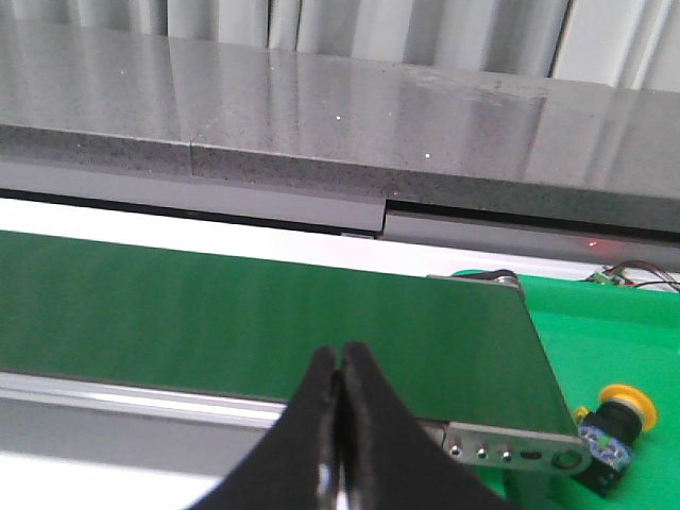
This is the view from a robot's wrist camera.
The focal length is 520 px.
Camera-to-spot near (614, 423) range? Roughly is fine. 35 centimeters
Which one's further back, the spot at pixel (656, 262) or the spot near (266, 318)? The spot at pixel (656, 262)
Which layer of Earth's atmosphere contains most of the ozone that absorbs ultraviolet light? Most of the ozone is in the stratosphere.
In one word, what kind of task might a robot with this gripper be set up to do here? Picking
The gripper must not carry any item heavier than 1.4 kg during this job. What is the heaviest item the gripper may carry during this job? The gripper may carry items of up to 1.4 kg.
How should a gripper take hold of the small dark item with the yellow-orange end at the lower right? Gently, around its dark body
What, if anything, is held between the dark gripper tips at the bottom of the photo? Nothing can be seen held between the gripper tips.
